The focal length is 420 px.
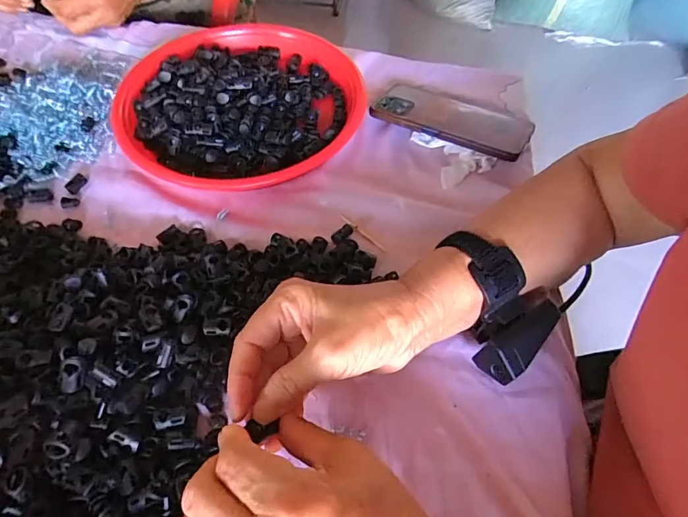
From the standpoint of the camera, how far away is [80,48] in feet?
1.731

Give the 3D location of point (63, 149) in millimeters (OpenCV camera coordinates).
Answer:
(-280, -109, 422)

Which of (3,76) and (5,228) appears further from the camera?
(3,76)

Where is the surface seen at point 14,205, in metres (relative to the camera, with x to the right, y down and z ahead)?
(-0.301, -0.049, 0.387)

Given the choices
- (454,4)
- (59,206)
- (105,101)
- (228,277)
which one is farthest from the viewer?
(454,4)

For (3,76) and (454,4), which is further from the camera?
(454,4)

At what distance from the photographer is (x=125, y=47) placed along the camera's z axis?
52.7cm

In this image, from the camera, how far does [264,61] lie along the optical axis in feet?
1.576

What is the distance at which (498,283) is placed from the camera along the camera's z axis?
0.284 meters

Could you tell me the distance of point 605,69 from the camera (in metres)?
1.434

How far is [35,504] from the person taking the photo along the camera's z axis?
22.7 cm

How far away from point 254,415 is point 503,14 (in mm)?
1649

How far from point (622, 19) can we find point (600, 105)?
0.870 feet

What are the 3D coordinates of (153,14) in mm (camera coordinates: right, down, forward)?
(-297, -381, 662)

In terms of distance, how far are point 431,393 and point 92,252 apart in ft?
0.970

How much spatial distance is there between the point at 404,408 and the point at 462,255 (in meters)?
0.116

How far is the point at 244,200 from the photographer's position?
401mm

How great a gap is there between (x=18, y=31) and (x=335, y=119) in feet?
1.458

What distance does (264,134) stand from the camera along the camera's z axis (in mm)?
427

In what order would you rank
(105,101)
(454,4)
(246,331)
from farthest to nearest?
1. (454,4)
2. (105,101)
3. (246,331)

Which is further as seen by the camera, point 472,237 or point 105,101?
point 105,101

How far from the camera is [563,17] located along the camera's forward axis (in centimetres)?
134.2

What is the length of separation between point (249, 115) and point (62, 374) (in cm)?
28.6
